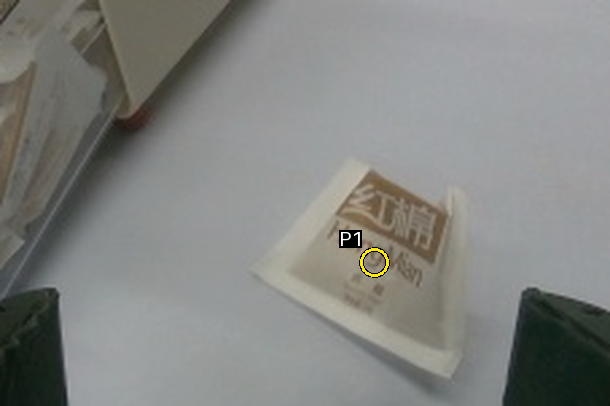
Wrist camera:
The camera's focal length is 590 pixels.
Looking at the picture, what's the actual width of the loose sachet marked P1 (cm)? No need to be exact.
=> 4 cm
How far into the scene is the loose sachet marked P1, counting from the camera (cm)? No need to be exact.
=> 17 cm
